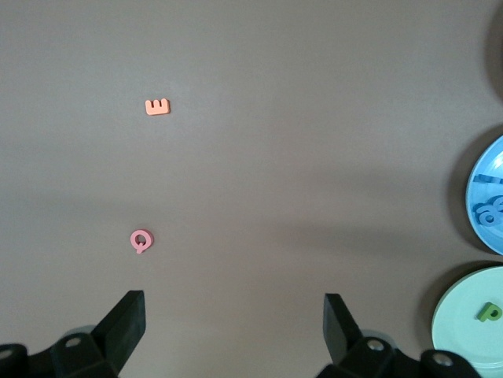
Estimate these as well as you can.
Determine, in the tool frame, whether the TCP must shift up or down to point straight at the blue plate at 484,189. up
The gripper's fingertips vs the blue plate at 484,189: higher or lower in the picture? lower
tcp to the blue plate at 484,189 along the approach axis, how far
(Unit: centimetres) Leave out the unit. 27.3
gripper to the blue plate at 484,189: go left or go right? right
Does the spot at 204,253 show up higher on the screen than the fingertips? yes
